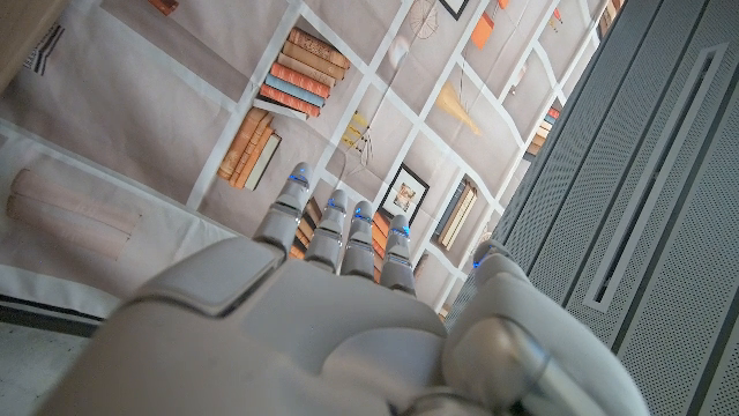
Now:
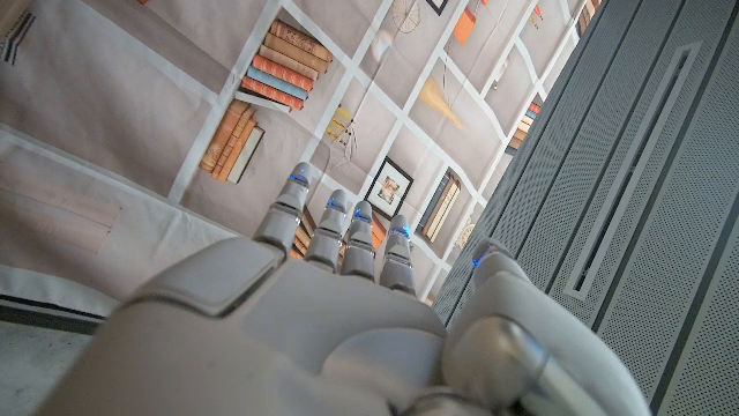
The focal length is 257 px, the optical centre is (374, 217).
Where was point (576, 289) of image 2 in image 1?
[597, 300]
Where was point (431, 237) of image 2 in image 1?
[447, 245]
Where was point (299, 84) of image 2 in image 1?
[316, 91]
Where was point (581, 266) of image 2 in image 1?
[601, 276]
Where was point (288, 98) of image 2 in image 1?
[305, 105]
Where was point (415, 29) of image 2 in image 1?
[432, 35]
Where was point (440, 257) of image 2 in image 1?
[456, 265]
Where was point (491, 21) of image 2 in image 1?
[509, 25]
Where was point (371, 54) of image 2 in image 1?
[388, 61]
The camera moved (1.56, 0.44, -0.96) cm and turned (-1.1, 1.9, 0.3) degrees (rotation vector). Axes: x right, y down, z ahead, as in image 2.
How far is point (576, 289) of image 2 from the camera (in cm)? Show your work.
Same point in image 1: (597, 300)
Lens distortion: small
Corrected for the turn = (597, 300) rotated by (1.1, -1.9, -0.3) degrees = (582, 291)
Shift in x = 582 - 576 = 6 px, too small to triangulate
Depth by eye ≈ 108.3 cm
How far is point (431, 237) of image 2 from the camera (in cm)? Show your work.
Same point in image 1: (447, 245)
Lens distortion: small
Corrected for the turn = (447, 245) rotated by (1.1, -1.9, -0.3) degrees = (438, 239)
Shift in x = 438 - 431 = 7 px, too small to triangulate
Depth by eye ≈ 68.7 cm
